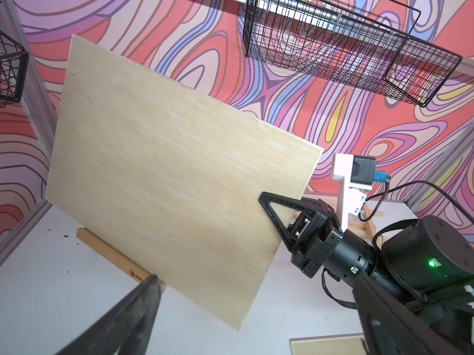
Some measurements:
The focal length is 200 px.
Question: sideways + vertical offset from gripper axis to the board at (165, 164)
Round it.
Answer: Go 13 centimetres left and 3 centimetres down.

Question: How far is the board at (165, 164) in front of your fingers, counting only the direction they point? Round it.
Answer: The board at (165, 164) is 20 centimetres ahead.

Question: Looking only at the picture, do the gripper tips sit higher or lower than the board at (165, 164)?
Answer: The gripper tips are lower in the picture.

